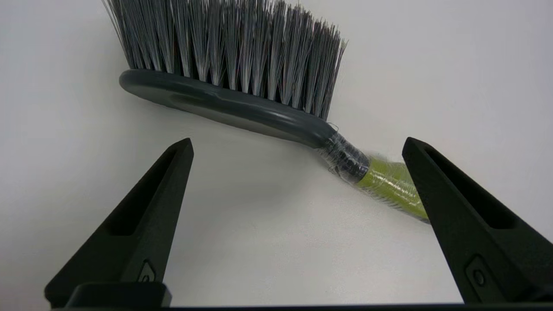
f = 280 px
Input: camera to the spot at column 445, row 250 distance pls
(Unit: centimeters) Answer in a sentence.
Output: Relative to the camera, the spot at column 445, row 250 sits at a depth of 9.2 cm.
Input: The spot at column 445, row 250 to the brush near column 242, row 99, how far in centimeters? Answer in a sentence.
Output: The straight-line distance between the spot at column 445, row 250 and the brush near column 242, row 99 is 11.8 cm.
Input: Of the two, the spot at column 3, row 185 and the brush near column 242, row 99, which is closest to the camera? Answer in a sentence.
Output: Of the brush near column 242, row 99 and the spot at column 3, row 185, the one nearer the lens is the brush near column 242, row 99.
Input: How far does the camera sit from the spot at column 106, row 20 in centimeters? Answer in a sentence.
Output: The spot at column 106, row 20 has a depth from the camera of 21.0 cm.
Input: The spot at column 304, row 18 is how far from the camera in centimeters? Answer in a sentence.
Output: Looking through the camera, the spot at column 304, row 18 is about 16.6 cm away.
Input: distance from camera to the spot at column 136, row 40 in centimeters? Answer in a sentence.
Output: Seen from the camera, the spot at column 136, row 40 lies at a depth of 15.5 cm.
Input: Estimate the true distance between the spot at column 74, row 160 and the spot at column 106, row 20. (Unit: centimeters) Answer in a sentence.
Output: The spot at column 74, row 160 and the spot at column 106, row 20 sit about 10.8 cm from each other.
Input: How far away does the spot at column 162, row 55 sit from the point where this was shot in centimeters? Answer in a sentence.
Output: Along the camera's viewing axis, the spot at column 162, row 55 is 15.4 cm out.
